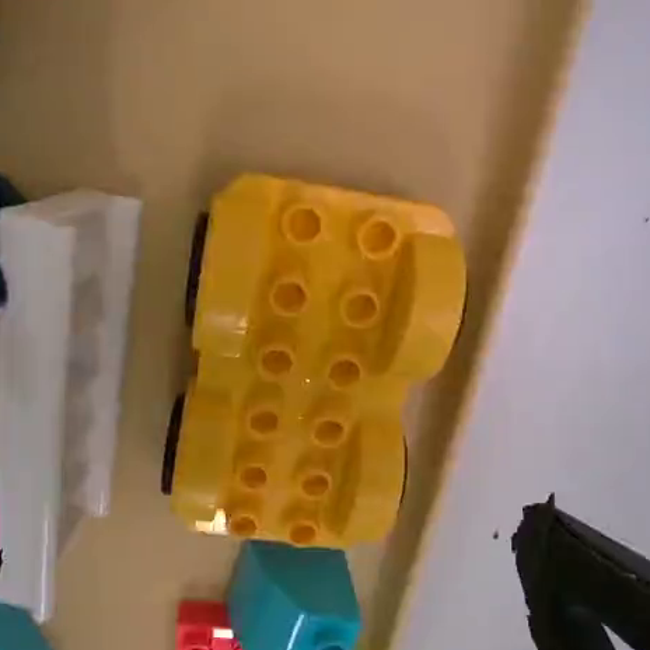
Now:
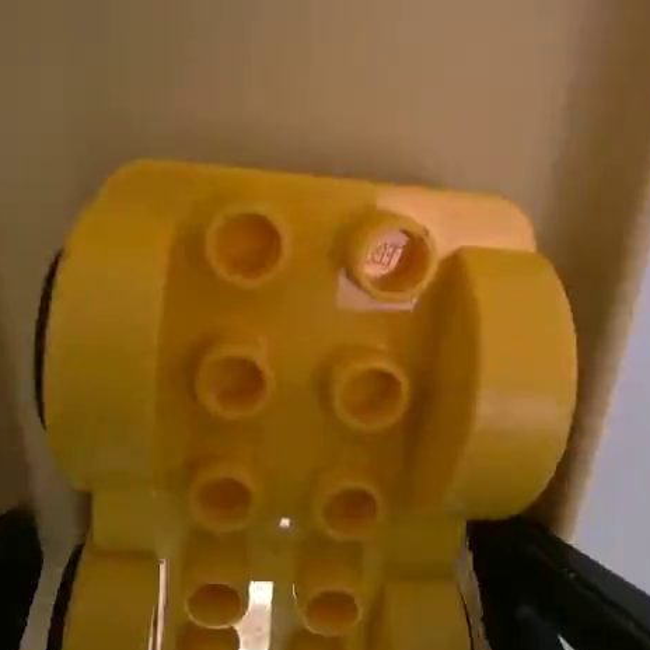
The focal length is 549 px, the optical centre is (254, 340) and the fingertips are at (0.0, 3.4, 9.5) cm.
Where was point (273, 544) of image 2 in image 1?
[299, 394]
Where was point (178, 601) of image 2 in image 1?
[242, 424]
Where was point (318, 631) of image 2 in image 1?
[320, 443]
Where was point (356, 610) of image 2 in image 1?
[343, 432]
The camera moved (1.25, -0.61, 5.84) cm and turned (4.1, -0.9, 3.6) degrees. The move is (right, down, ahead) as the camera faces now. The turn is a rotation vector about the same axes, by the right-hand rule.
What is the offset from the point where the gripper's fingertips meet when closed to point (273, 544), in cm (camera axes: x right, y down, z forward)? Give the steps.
Same point in image 1: (299, 394)
Lens distortion: small
Without the rotation = (299, 394) rotated by (-4.1, 0.9, -3.6) degrees = (313, 431)
Shift in y = 431 - 544 = -113 px
Pixels from centre = 431 - 340 = 91 px
Depth = (focal length · move down - pixels from centre · move ahead) / shift = (549 · (-0.61) - 91 · 5.84) / (-113) = (-334.89 - 531.44) / (-113) = -866.33 / (-113) = 7.7 cm
Right of the camera = (x - centre x) · depth / focal length = (273 - 254) · 7.7 / 549 = 0.3 cm
Down from the camera = (y - centre y) · depth / focal length = (544 - 340) · 7.7 / 549 = 2.9 cm
Offset = (right, down, depth) - fingertips = (0.3, 2.9, 7.7) - (0.0, 3.4, 9.5) = (0.3, -0.5, -1.8) cm
Is that point where the fingertips would close? maybe
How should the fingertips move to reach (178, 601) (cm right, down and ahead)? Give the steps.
Same point in image 1: (242, 424)
Lens distortion: small
Without the rotation = (242, 424) rotated by (-4.1, 0.9, -3.6) degrees = (257, 465)
Shift in y = 465 - 601 = -136 px
Pixels from centre = 465 - 340 = 125 px
Depth = (focal length · move down - pixels from centre · move ahead) / shift = (549 · (-0.61) - 125 · 5.84) / (-136) = (-334.89 - 730) / (-136) = -1064.89 / (-136) = 7.8 cm
Right of the camera = (x - centre x) · depth / focal length = (178 - 254) · 7.8 / 549 = -1.1 cm
Down from the camera = (y - centre y) · depth / focal length = (601 - 340) · 7.8 / 549 = 3.7 cm
Offset = (right, down, depth) - fingertips = (-1.1, 3.7, 7.8) - (0.0, 3.4, 9.5) = (-1.1, 0.3, -1.7) cm
Is that point where the fingertips would close? yes
